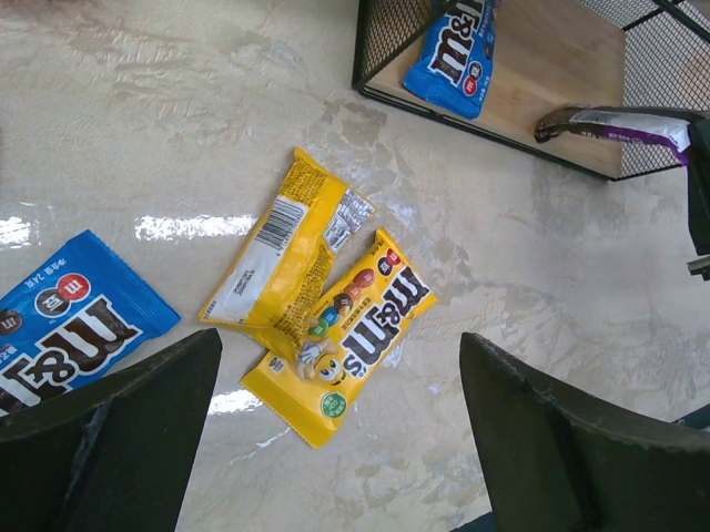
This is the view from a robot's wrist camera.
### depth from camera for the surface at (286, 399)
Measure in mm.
Around 261 mm.

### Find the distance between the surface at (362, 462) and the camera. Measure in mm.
Around 289 mm.

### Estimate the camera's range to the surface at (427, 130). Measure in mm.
Around 326 mm.

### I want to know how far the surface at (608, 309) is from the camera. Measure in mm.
Around 425 mm.

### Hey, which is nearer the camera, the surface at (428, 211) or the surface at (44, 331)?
The surface at (44, 331).

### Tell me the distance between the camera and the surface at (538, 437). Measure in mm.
Around 84 mm.

